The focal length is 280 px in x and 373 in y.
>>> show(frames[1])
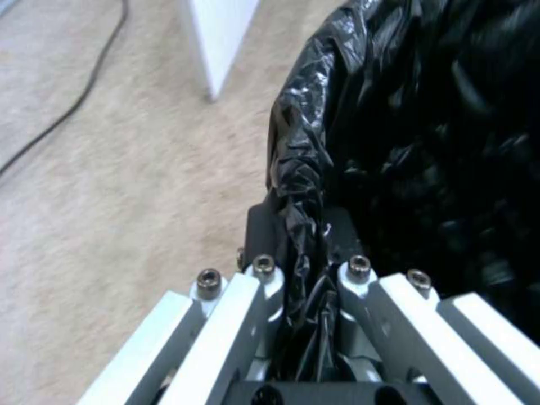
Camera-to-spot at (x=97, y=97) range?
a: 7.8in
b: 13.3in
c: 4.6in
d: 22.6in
d

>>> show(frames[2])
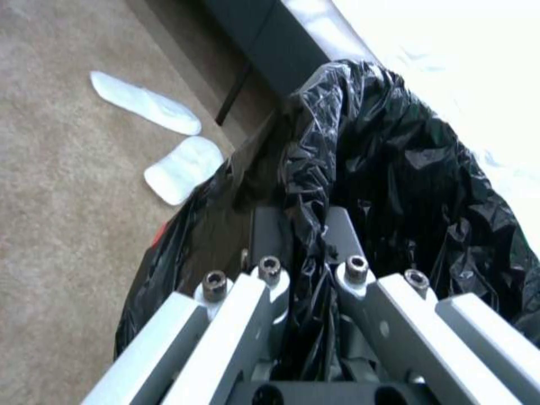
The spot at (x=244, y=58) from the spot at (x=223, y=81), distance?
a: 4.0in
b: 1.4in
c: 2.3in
a

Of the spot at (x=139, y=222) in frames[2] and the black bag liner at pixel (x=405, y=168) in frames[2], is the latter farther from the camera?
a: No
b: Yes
a

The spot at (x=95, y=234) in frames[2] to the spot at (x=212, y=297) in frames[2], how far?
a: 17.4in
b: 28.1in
a

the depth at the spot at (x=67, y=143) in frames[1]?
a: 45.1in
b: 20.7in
b

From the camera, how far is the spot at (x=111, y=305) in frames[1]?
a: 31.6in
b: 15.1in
b

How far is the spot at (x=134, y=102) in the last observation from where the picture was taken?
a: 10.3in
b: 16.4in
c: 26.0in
c

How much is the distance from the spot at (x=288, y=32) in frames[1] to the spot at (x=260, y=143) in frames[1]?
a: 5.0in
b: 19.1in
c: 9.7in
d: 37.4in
c

